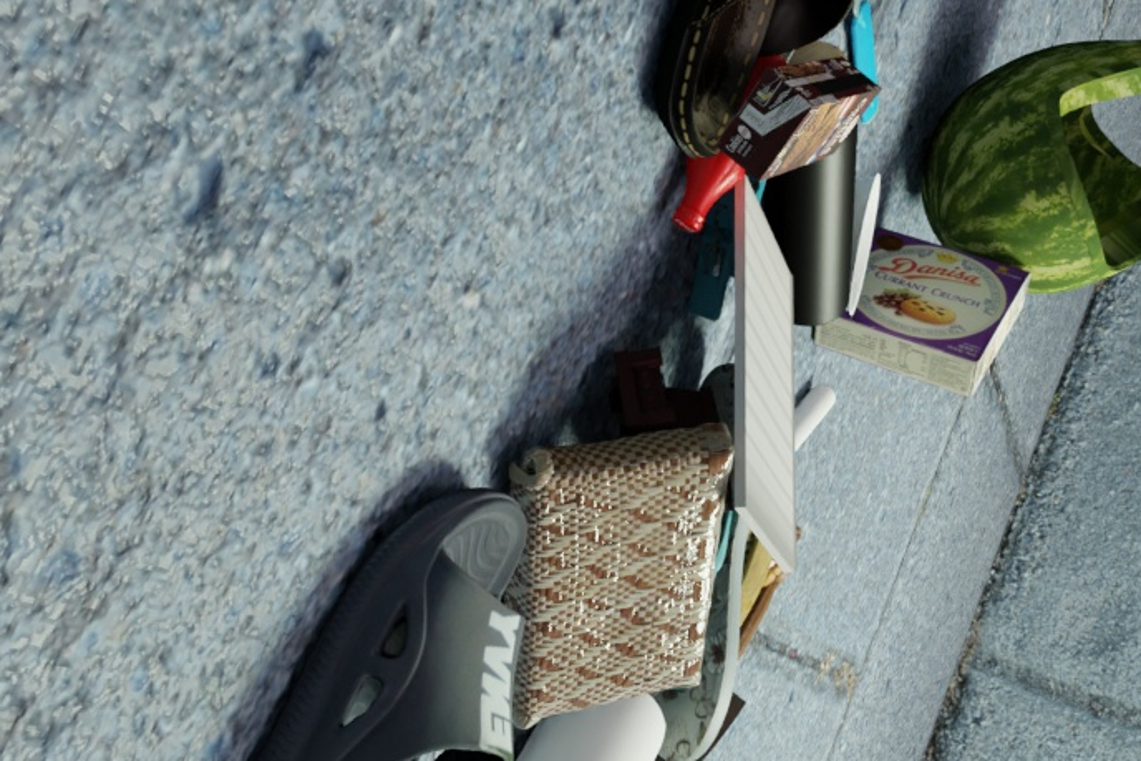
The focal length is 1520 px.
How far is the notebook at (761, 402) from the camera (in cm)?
93.9
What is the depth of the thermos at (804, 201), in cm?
102.6
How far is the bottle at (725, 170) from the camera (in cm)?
89.8
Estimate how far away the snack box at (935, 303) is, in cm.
129.0
